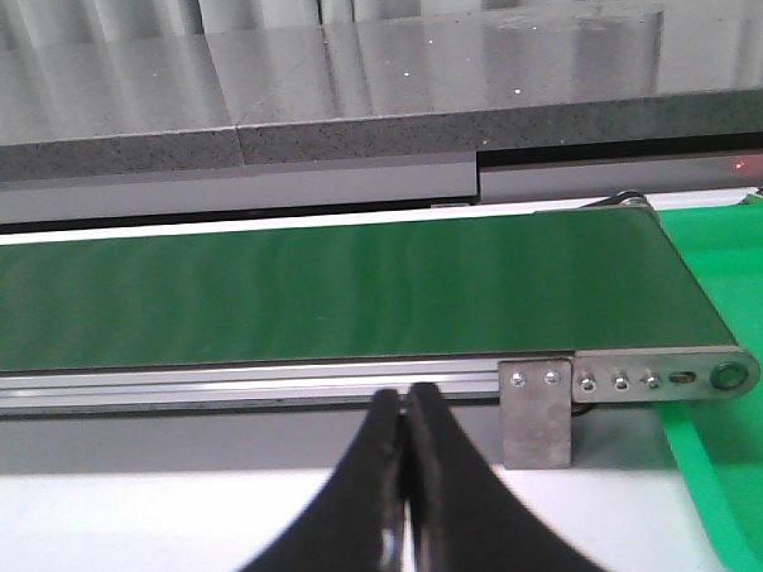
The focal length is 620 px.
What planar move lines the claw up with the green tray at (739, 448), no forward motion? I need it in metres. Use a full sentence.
To point right at the green tray at (739, 448), I need to shift 0.17 m to the right and 0.13 m down.

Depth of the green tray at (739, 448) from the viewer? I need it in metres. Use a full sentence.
Looking through the camera, the green tray at (739, 448) is about 0.32 m away.

